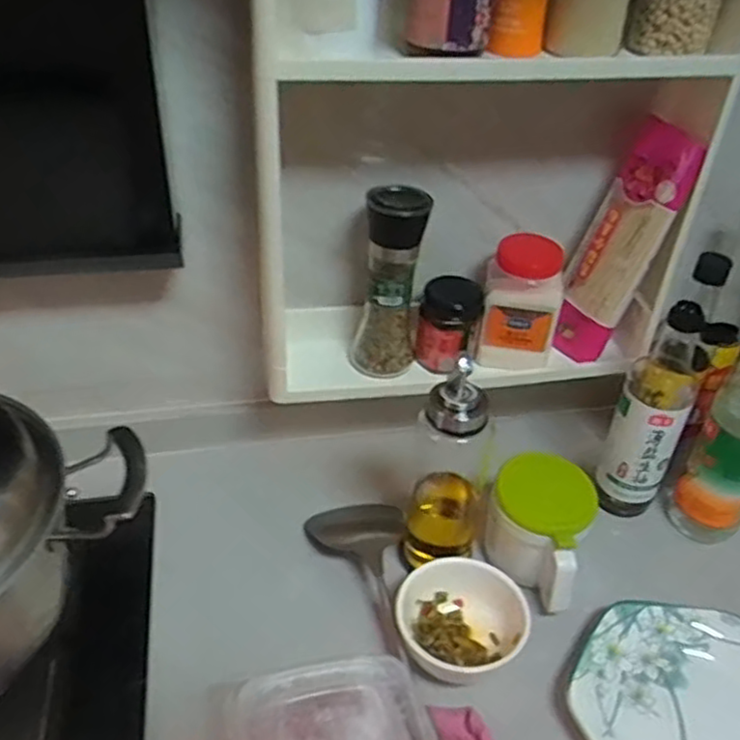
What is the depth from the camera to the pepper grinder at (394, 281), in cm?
73.0
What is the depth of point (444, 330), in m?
0.748
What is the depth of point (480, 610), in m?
0.615
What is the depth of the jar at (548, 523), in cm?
71.2
